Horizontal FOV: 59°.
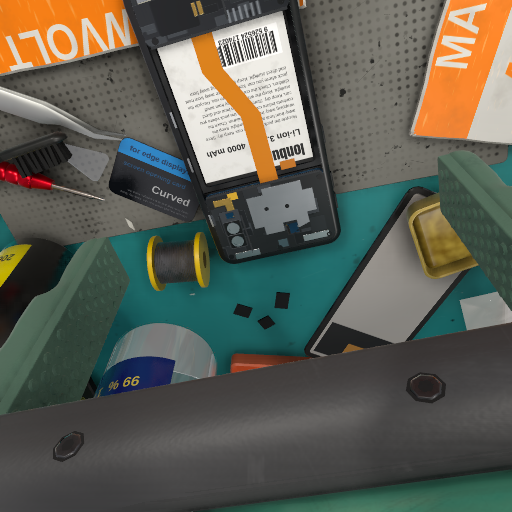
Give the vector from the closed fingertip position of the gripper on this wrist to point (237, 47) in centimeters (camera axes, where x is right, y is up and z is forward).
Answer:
(-1.3, 8.5, 5.6)

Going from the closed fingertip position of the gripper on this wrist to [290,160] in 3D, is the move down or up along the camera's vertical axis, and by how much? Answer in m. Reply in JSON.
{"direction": "up", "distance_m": 0.040}

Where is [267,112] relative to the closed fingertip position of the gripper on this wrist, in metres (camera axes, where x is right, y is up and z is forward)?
(0.001, 0.061, 0.072)

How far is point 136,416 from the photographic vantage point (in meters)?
0.066

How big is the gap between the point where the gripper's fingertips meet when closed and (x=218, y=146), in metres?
0.098

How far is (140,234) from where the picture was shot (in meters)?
0.278

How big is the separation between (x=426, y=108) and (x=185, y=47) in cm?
12.2

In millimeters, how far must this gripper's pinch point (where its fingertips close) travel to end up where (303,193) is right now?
100

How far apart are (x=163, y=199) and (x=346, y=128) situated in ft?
0.360

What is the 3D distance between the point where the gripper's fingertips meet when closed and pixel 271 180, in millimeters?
98

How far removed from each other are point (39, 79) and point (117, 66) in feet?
0.135

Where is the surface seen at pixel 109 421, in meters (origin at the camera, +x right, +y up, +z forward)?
(-0.022, -0.025, 0.067)

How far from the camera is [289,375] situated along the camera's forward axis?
0.065 m

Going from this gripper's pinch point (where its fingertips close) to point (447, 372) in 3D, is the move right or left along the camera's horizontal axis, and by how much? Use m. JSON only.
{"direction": "right", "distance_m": 0.020}

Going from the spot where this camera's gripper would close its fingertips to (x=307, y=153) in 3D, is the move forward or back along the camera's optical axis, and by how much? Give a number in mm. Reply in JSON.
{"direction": "forward", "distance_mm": 84}

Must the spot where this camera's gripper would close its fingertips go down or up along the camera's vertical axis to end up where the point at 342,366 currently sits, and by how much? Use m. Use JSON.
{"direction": "down", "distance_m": 0.027}

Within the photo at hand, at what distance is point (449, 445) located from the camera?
0.050m

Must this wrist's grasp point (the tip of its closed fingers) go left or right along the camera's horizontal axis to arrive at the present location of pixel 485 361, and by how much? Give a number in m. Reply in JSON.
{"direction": "right", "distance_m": 0.025}

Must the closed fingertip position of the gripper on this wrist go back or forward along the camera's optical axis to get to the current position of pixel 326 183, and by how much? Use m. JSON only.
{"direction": "forward", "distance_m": 0.092}

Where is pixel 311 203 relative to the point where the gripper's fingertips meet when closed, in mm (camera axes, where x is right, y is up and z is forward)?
(26, 18, 99)
